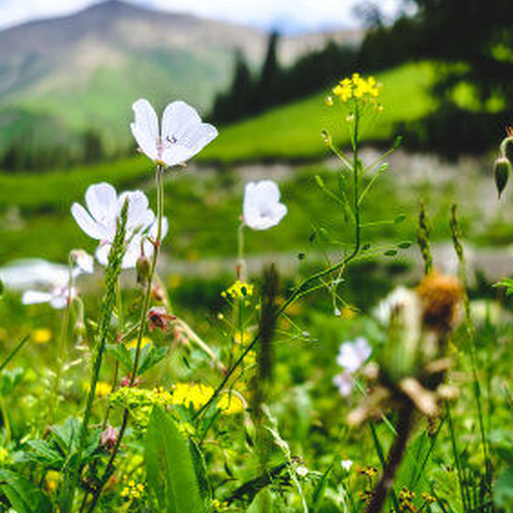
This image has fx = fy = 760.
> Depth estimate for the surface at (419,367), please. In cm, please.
16.8 cm
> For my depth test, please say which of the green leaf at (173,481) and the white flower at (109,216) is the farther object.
the white flower
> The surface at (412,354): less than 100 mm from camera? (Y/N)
N
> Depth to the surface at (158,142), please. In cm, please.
25.5 cm
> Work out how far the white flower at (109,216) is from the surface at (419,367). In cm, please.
15.2 cm
